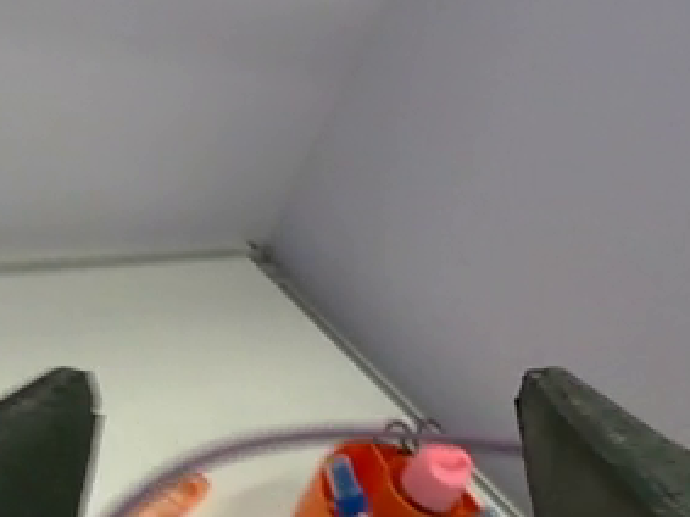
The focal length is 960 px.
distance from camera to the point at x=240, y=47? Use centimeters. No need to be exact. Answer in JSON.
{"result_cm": 97}
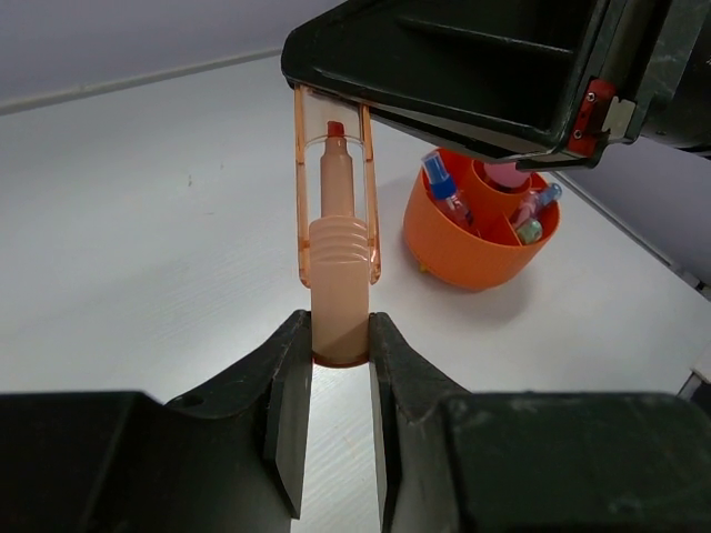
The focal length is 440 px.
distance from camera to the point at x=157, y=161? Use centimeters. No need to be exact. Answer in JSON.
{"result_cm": 49}
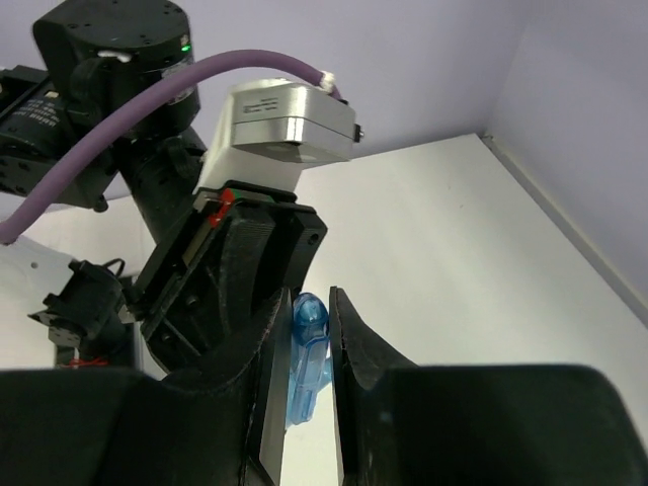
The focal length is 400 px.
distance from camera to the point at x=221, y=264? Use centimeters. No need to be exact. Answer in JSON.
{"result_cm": 18}
